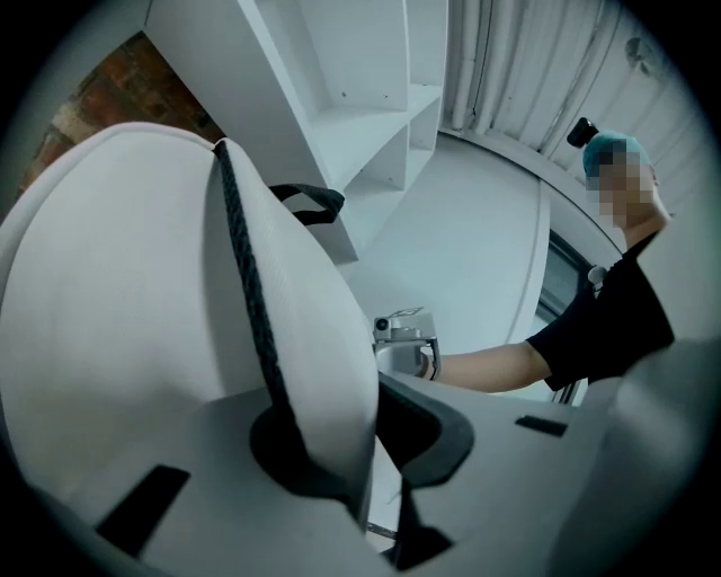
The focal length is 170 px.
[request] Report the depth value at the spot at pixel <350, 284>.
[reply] Around 87.4 centimetres.
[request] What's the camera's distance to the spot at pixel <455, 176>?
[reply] Around 96.0 centimetres.
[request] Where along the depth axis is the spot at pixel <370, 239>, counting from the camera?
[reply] Around 55.4 centimetres.
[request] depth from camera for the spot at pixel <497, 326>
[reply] Around 70.3 centimetres.
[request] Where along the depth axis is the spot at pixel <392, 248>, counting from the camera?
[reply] Around 88.9 centimetres.
